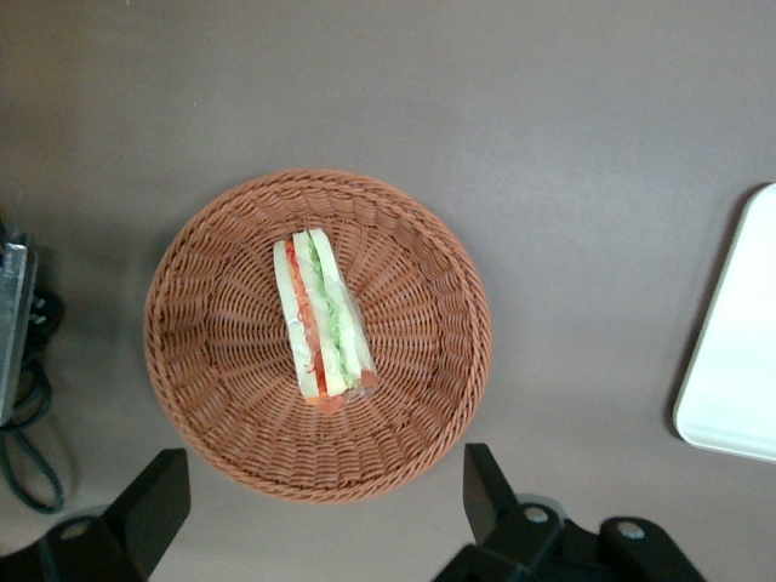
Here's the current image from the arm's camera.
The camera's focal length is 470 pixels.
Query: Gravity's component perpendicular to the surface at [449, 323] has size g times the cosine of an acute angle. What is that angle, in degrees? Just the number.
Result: 63
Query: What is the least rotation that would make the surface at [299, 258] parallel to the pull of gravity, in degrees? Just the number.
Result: 54
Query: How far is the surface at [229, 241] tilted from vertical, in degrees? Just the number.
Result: 30
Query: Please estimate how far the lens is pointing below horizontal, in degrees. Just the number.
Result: 80
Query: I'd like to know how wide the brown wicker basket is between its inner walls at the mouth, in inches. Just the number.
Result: 10.7
